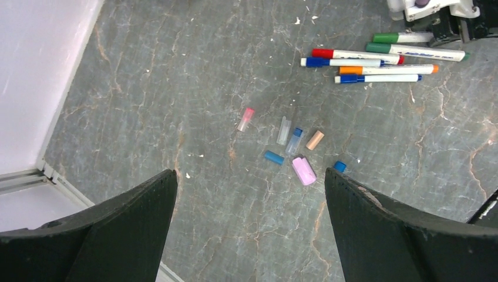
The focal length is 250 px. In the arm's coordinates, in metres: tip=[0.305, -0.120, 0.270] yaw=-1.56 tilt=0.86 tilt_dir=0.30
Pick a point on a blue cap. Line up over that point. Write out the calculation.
Blue cap: at (298, 131)
Where the gripper would land: (303, 142)
Error right in the image ≈ -0.008 m
Error up in the image ≈ 0.017 m
Image right, in the arm's axes = (cos(yaw), sin(yaw)) = (cos(-1.56), sin(-1.56)) = (0.011, -1.000)
Image up, in the arm's axes = (-sin(yaw), cos(yaw)) = (1.000, 0.011)
Move = error right · image right + error up · image up = -0.008 · (0.011, -1.000) + 0.017 · (1.000, 0.011) = (0.017, 0.008) m
Goal = tip + move = (0.305, -0.120) + (0.017, 0.008) = (0.322, -0.112) m
Length of the move = √(0.017² + 0.008²) = 0.019 m
Lined up before the move (within 0.02 m)? 0.019 < 0.02, so yes
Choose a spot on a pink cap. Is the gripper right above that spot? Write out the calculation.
Pink cap: at (306, 175)
Where the gripper would land: (303, 142)
Error right in the image ≈ 0.007 m
Error up in the image ≈ -0.049 m
Image right, in the arm's axes = (cos(yaw), sin(yaw)) = (cos(-1.56), sin(-1.56)) = (0.011, -1.000)
Image up, in the arm's axes = (-sin(yaw), cos(yaw)) = (1.000, 0.011)
Move = error right · image right + error up · image up = 0.007 · (0.011, -1.000) + (-0.049) · (1.000, 0.011) = (-0.049, -0.008) m
Goal = tip + move = (0.305, -0.120) + (-0.049, -0.008) = (0.256, -0.128) m
Length of the move = √((-0.049)² + (-0.008)²) = 0.050 m
Lined up (within 0.02 m)? 0.050 ≥ 0.02, so no
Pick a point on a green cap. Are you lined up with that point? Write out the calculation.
Green cap: at (374, 47)
Where the gripper would land: (303, 142)
Error right in the image ≈ 0.096 m
Error up in the image ≈ 0.134 m
Image right, in the arm's axes = (cos(yaw), sin(yaw)) = (cos(-1.56), sin(-1.56)) = (0.011, -1.000)
Image up, in the arm's axes = (-sin(yaw), cos(yaw)) = (1.000, 0.011)
Move = error right · image right + error up · image up = 0.096 · (0.011, -1.000) + 0.134 · (1.000, 0.011) = (0.135, -0.095) m
Goal = tip + move = (0.305, -0.120) + (0.135, -0.095) = (0.440, -0.215) m
Length of the move = √(0.135² + (-0.095)²) = 0.165 m
Lined up (within 0.02 m)? 0.165 ≥ 0.02, so no
